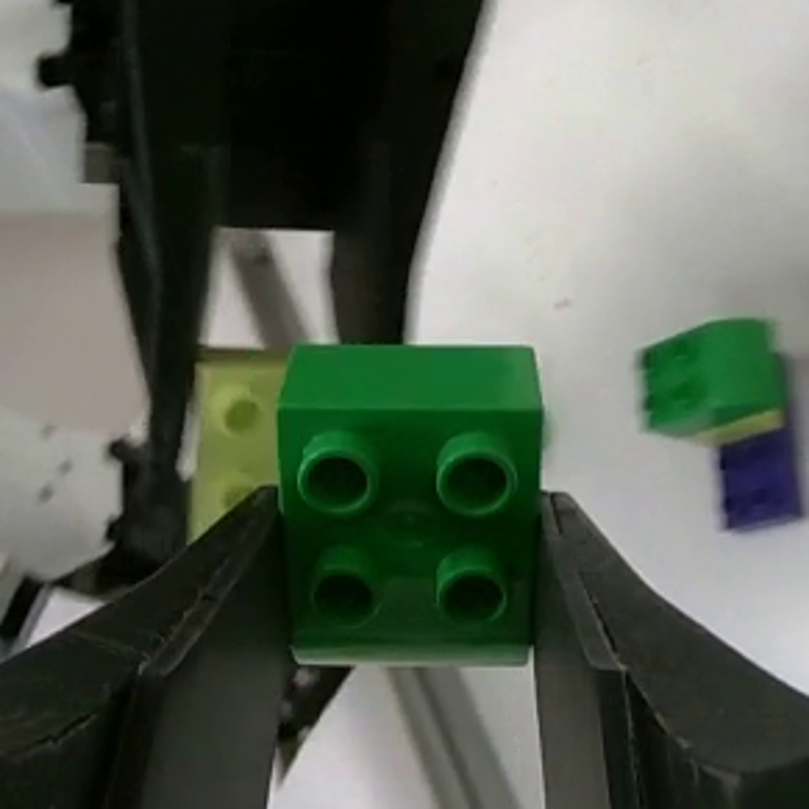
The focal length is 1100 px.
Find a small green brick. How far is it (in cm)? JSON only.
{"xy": [410, 443], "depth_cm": 12.7}
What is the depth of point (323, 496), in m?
0.128
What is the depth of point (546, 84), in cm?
56.9
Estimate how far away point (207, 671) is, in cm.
9.4
